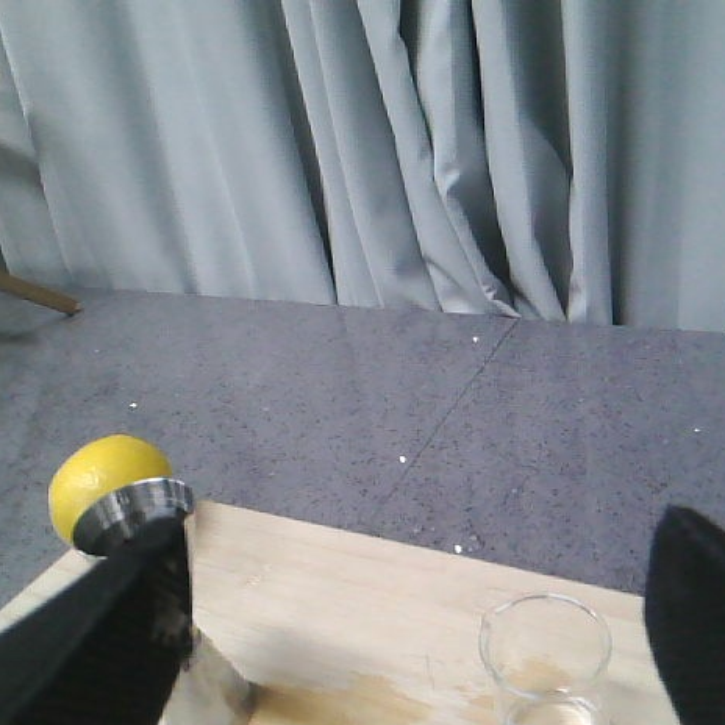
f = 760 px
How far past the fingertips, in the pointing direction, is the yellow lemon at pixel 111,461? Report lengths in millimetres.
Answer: 291 mm
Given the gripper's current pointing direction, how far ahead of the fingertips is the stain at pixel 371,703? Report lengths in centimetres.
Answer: 17.0 cm
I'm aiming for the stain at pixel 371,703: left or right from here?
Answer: left
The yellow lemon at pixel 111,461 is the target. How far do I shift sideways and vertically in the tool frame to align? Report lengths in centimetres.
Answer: left by 17.5 cm and down by 13.7 cm
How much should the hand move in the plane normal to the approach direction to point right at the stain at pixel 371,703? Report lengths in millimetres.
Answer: left by 24 mm and down by 195 mm
